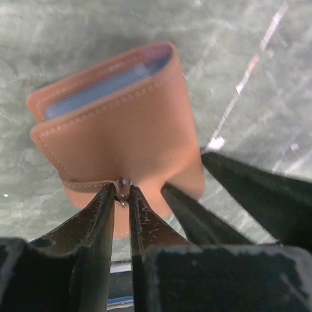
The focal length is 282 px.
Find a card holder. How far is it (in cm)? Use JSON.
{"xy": [132, 123], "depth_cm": 13.0}
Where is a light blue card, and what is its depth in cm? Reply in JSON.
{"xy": [102, 88], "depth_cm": 12.9}
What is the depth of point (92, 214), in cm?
10.1
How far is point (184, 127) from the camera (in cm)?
14.5
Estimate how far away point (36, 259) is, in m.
0.040
